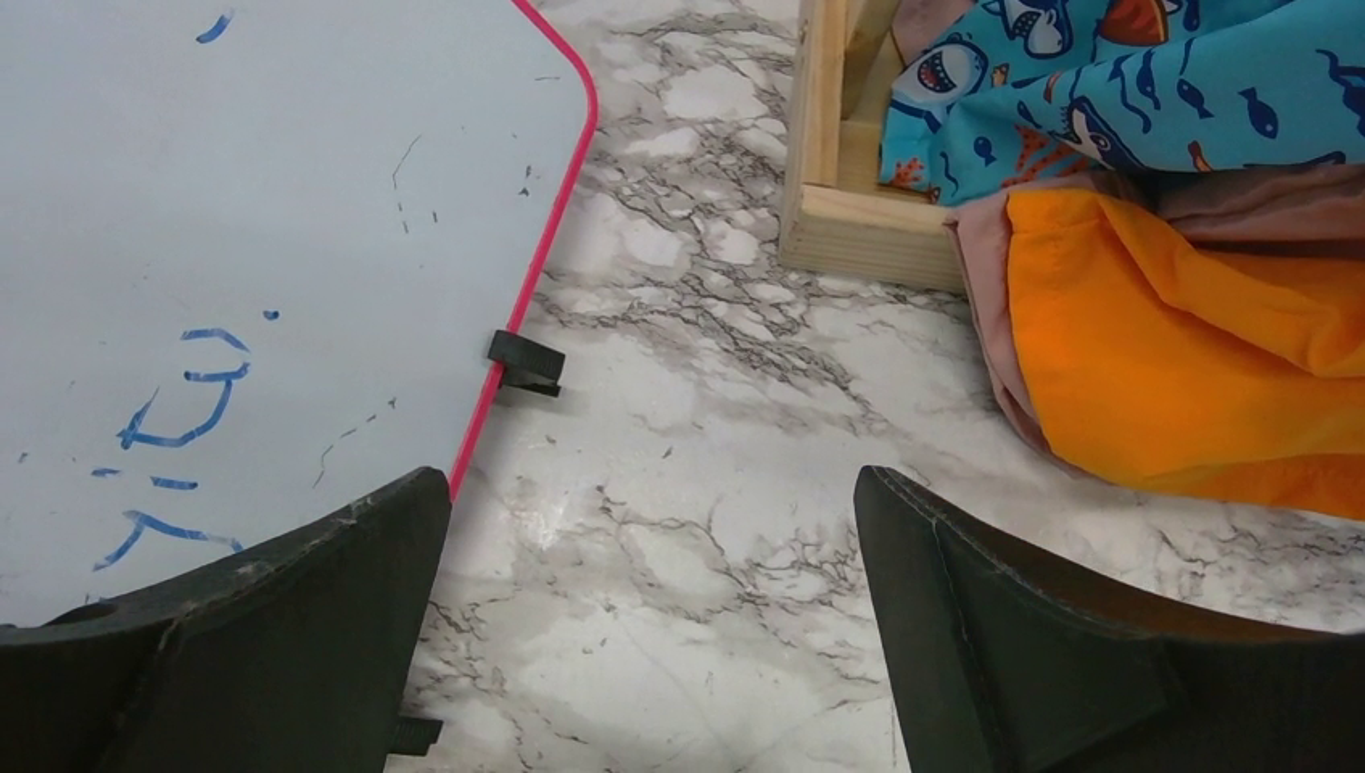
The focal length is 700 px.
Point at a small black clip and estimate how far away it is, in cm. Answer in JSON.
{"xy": [533, 363], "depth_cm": 29.1}
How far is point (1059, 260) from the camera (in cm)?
29.9
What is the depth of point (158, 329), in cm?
20.7
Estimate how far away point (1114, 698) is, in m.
0.062
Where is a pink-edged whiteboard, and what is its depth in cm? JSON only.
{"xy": [292, 161], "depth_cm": 23.4}
